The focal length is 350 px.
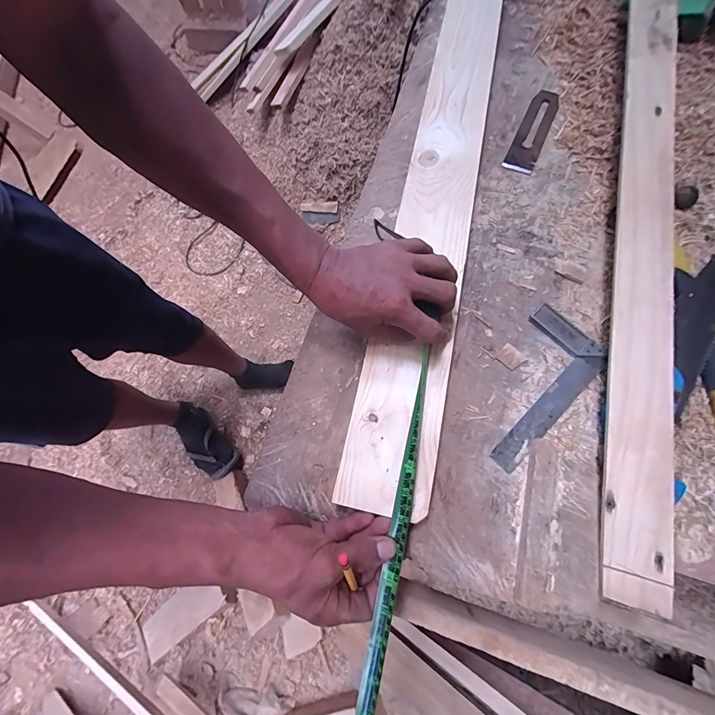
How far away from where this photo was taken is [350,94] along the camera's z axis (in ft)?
3.722

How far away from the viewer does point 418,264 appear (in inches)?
13.74

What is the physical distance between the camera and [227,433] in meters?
1.113

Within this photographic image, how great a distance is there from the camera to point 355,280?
1.123 feet

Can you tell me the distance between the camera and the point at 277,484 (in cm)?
37.9

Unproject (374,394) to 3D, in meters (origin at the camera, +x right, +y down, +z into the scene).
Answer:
(0.019, 0.041, 0.381)

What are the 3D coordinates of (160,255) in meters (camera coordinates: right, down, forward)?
(-0.778, -0.405, 1.371)

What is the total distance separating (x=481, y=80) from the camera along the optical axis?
0.564m

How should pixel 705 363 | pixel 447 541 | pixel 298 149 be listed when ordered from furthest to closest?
pixel 298 149, pixel 705 363, pixel 447 541

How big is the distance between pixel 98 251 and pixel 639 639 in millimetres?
1163

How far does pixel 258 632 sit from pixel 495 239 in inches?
35.57

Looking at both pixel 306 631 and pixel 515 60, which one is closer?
pixel 515 60

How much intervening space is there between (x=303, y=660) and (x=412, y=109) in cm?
109.7

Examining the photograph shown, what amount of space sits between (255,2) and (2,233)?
231.6 centimetres

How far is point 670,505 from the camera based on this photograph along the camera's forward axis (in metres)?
0.318

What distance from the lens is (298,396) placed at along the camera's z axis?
415 mm

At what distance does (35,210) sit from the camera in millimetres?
503

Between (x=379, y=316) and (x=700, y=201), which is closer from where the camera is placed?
(x=379, y=316)

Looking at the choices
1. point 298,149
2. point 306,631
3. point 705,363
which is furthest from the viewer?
point 298,149

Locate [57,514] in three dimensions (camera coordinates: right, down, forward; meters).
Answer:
(-0.226, 0.118, 0.261)

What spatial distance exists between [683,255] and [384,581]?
567 mm

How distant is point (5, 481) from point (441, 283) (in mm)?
395

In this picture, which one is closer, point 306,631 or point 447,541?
point 447,541
